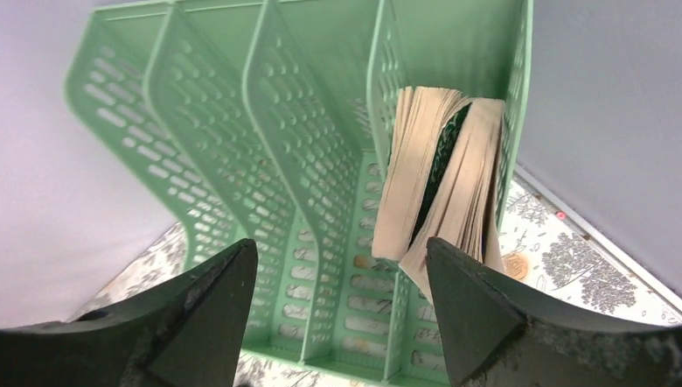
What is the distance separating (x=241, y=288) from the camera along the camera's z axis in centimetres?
12.9

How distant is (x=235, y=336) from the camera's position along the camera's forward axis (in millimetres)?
121

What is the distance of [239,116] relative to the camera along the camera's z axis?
365 mm

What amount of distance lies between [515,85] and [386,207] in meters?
0.109

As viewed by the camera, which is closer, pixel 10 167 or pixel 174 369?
pixel 174 369

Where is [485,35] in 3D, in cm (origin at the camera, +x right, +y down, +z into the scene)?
(9.6, -10.5, 25.1)

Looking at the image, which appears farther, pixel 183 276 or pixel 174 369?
pixel 183 276

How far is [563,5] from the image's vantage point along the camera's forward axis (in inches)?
9.98

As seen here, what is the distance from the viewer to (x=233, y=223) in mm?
498

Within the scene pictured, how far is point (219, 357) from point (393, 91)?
0.216 meters

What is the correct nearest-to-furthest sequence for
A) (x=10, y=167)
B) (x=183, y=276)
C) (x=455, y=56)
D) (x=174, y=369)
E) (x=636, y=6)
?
(x=174, y=369) < (x=183, y=276) < (x=636, y=6) < (x=455, y=56) < (x=10, y=167)

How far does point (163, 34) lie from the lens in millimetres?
273

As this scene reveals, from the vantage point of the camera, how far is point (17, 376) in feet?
0.150

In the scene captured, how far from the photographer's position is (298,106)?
309 mm

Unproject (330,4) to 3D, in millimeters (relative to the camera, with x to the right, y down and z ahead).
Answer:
(-7, -128, 258)

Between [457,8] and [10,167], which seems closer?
[457,8]

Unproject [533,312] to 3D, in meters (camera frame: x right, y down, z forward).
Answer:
(0.038, 0.023, 0.074)

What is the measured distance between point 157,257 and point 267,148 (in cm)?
37.2

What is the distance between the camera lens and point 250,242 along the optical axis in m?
0.143

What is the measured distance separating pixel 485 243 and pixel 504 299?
0.561 feet

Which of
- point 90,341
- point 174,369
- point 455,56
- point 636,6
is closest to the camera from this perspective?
point 90,341

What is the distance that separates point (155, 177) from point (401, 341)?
0.305 metres

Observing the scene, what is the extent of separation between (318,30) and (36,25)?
0.727 ft
